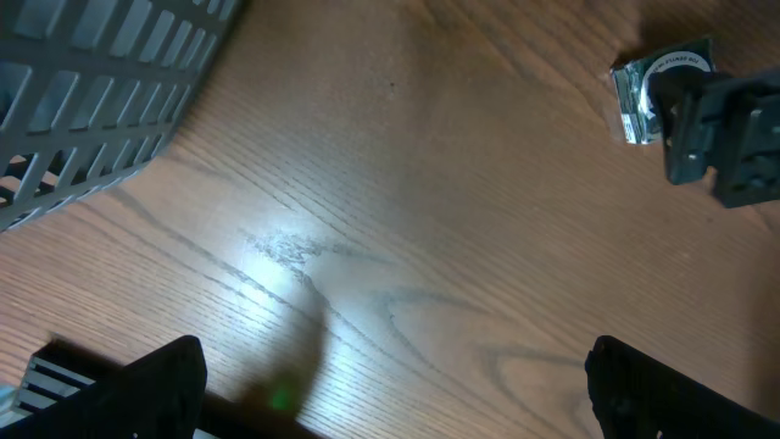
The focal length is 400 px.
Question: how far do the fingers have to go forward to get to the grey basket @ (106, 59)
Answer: 10 cm.

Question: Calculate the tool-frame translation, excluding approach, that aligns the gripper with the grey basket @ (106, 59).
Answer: Shift 12 cm to the left and 6 cm up.

